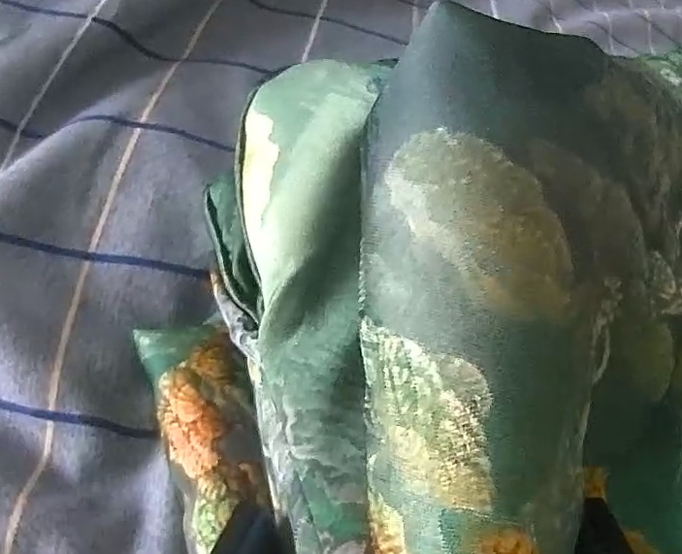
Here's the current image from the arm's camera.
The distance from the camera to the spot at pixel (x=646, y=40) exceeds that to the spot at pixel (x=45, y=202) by twenty-three centimetres.
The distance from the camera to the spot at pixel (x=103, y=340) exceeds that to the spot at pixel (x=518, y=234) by eight centimetres.
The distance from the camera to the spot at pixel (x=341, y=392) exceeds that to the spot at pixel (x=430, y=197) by two centimetres.
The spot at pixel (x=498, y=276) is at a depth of eight centimetres.
